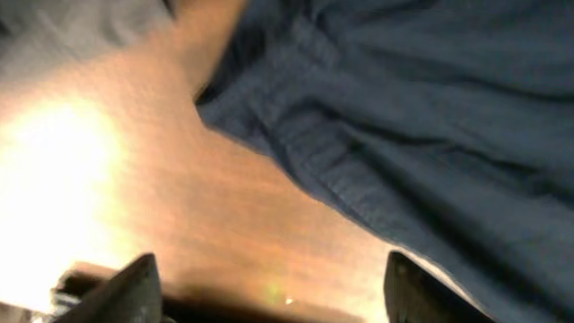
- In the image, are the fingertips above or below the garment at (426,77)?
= below
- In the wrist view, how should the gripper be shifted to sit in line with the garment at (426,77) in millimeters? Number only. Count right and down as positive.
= 94, -7
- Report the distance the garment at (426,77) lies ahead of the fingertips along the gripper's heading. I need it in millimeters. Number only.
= 152
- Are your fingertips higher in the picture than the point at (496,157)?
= no
